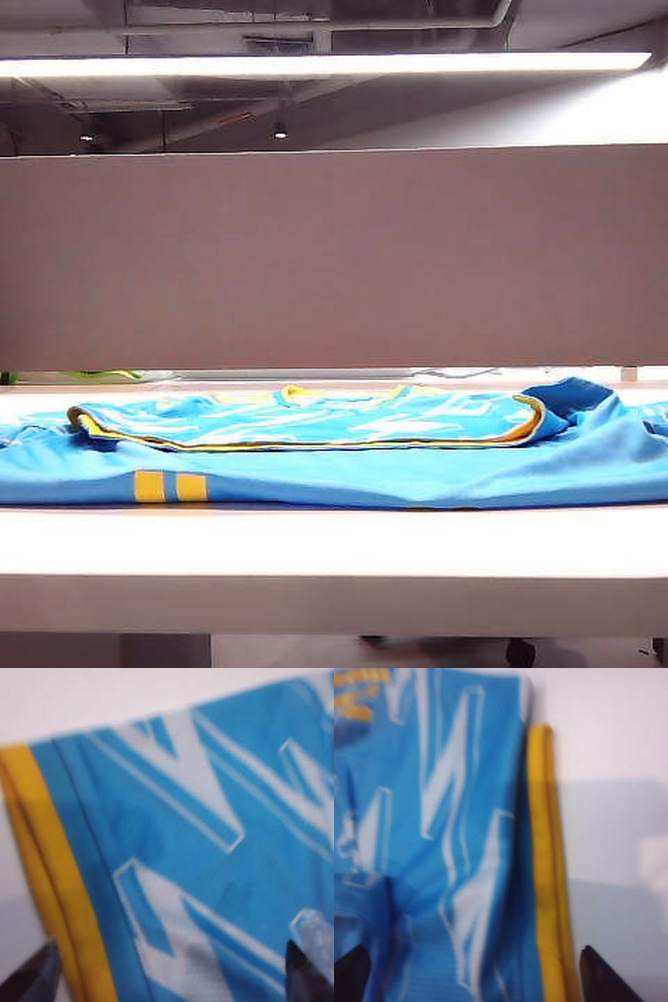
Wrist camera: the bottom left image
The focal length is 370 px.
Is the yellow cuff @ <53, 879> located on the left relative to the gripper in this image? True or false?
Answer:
true
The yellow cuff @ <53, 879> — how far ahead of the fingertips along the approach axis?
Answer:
~0.044 m
